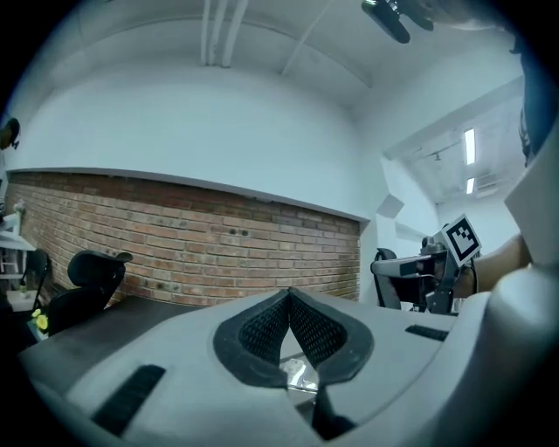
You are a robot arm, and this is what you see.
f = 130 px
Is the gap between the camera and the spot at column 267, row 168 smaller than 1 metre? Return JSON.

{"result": true}

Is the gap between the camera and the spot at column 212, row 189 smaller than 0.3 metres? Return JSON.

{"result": false}

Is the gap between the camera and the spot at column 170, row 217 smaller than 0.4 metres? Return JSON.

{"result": false}

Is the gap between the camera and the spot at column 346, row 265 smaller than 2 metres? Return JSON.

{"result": true}

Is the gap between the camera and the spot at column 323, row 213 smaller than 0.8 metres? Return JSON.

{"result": false}

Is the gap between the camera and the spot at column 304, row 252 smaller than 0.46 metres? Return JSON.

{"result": false}

